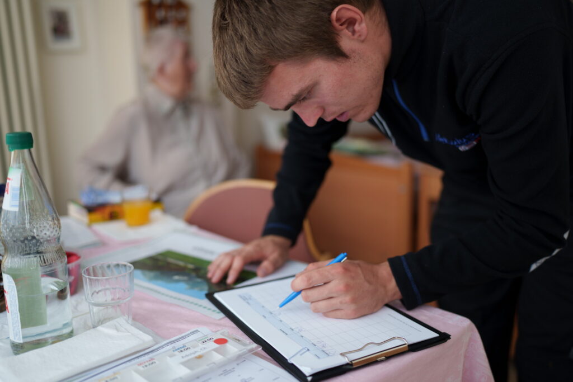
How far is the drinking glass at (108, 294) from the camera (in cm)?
80.0
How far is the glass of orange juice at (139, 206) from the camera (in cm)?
141.3
